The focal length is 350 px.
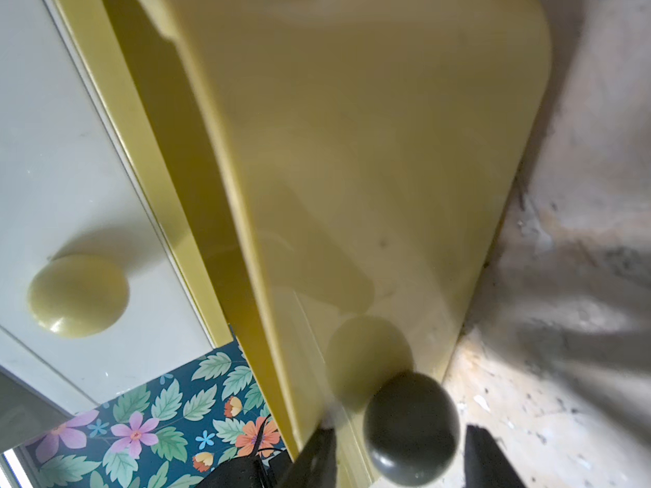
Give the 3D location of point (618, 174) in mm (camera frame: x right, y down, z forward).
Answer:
(56, -13, 58)

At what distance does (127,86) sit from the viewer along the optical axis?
122mm

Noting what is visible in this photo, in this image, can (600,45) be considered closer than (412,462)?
Yes

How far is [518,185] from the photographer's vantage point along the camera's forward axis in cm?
7.9

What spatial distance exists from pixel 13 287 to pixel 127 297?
34mm

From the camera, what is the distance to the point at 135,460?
0.724 m

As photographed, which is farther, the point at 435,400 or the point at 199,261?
the point at 199,261

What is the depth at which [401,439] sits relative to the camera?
8.6 centimetres

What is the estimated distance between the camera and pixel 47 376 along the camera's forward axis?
181 millimetres

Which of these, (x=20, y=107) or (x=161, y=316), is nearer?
(x=20, y=107)

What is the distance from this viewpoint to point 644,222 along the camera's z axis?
5.6cm

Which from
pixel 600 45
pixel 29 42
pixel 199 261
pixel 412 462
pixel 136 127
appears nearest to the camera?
pixel 600 45

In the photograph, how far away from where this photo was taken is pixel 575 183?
6.6 cm

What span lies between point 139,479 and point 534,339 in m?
0.848

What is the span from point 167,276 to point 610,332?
0.562 ft

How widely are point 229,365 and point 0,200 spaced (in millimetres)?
704

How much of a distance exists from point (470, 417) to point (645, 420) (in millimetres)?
70

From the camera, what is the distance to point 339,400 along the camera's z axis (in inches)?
3.52

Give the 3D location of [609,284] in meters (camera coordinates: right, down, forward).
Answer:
(0.061, 0.008, 0.065)

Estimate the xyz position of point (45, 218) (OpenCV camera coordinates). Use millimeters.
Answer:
(-91, -8, 137)

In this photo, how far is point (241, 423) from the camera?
0.794 metres

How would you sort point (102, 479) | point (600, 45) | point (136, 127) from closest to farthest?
point (600, 45), point (136, 127), point (102, 479)

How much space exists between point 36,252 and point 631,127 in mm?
178
